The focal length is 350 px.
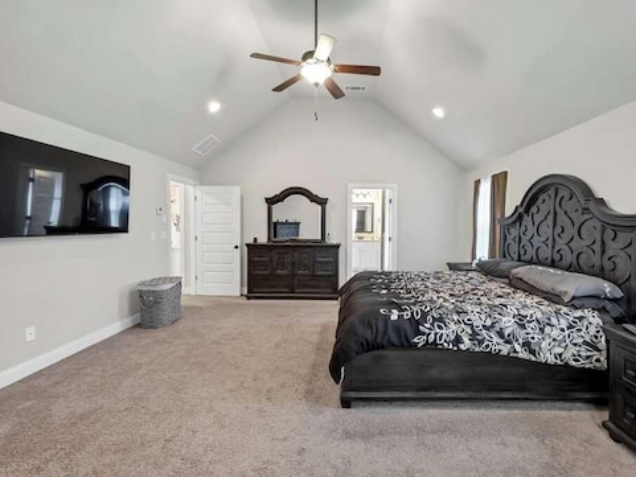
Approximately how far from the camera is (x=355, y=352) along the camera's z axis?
2.49 m

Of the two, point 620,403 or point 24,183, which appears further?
point 24,183

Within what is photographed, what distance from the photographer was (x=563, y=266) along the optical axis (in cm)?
333

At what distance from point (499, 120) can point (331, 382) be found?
3538 mm

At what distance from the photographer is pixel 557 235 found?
11.3ft

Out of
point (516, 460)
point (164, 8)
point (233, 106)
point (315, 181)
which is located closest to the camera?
point (516, 460)

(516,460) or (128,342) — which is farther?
(128,342)

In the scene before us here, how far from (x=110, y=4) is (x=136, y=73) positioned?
34.2 inches

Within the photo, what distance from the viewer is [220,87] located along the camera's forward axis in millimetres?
4733

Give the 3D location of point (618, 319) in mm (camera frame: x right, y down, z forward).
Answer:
(2356, 632, 2496)

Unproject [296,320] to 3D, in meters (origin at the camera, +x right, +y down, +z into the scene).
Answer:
(-0.25, 1.11, 4.85)

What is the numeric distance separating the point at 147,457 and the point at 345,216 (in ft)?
16.1

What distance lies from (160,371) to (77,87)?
2689 millimetres

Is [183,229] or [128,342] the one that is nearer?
[128,342]

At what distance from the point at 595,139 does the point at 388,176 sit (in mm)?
3676

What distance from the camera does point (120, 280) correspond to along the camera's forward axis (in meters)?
4.66

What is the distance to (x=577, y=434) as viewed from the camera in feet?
6.87

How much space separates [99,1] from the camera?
276 centimetres

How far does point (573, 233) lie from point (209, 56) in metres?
4.35

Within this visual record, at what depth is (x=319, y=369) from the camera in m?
3.23

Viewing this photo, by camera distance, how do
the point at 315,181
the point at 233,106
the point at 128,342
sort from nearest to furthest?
the point at 128,342, the point at 233,106, the point at 315,181

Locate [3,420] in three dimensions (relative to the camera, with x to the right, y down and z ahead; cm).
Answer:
(-206, 121, 260)

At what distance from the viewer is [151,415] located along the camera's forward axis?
2.58 meters
